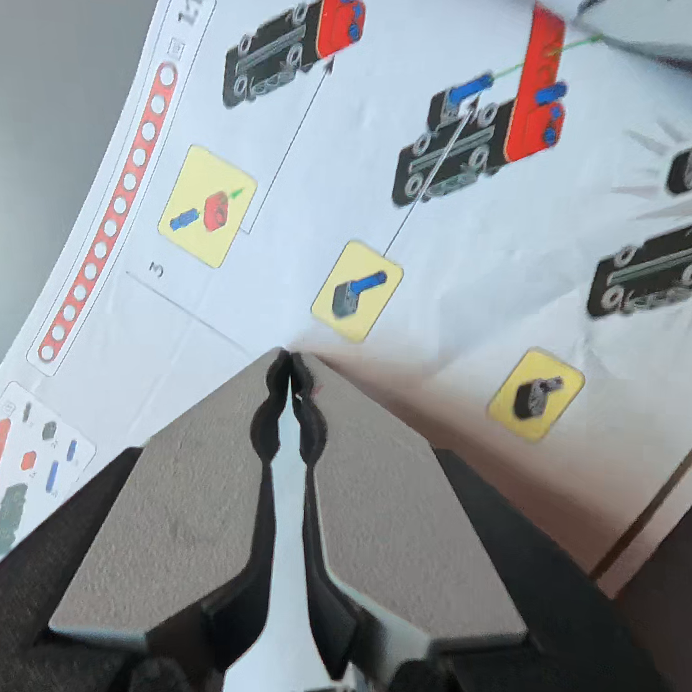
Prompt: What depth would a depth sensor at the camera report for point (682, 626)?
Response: 140 mm

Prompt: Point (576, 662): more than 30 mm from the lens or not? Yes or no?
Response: yes

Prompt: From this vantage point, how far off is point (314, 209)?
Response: 144 mm

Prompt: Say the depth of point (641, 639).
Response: 141 mm

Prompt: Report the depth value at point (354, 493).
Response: 84 mm

